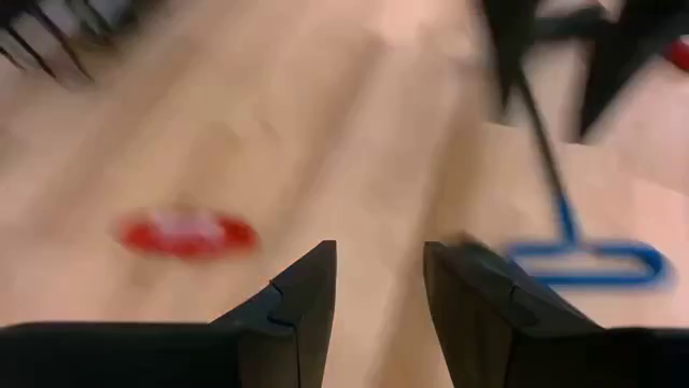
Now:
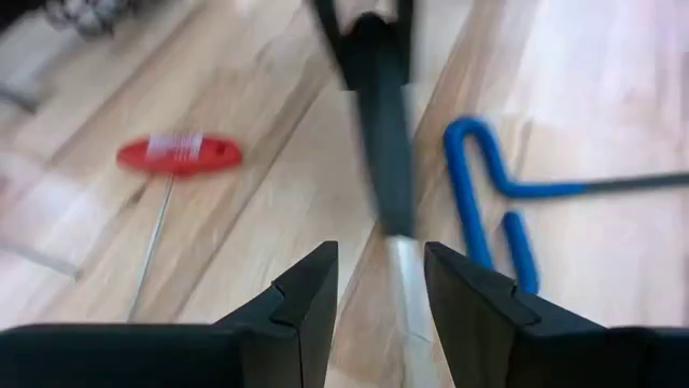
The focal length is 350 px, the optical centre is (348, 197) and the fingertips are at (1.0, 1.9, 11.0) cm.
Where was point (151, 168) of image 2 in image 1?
[156, 250]
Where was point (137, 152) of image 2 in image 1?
[136, 227]
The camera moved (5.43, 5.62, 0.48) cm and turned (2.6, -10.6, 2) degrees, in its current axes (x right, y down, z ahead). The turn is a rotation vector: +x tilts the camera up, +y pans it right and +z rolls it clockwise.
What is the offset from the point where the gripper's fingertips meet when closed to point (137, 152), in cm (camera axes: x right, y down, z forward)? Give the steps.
Match in image 1: (136, 227)
Lens distortion: small
With the camera's turn undone = (136, 227) rotated by (-2.6, 10.6, -2) degrees = (217, 246)
Parallax in y = 246 − 152 = 94 px
Pixels from centre = 246 − 197 = 49 px
Depth = (focal length × move down − pixels from centre × move ahead) / parallax = (350 × 5.62 − 49 × 0.48) / 94 = (1967 − 23.52) / 94 = 1943.48 / 94 = 20.7 cm
Right of the camera = (x − centre x) × depth / focal length = (137 − 348) × 20.7 / 350 = -12.5 cm
Down from the camera = (y − centre y) × depth / focal length = (152 − 197) × 20.7 / 350 = -2.7 cm
From the fingertips = (right, down, depth) − fingertips = (-12.5, -2.7, 20.7) − (1.0, 1.9, 11.0) = (-13.5, -4.6, 9.7) cm
Between the fingers? no
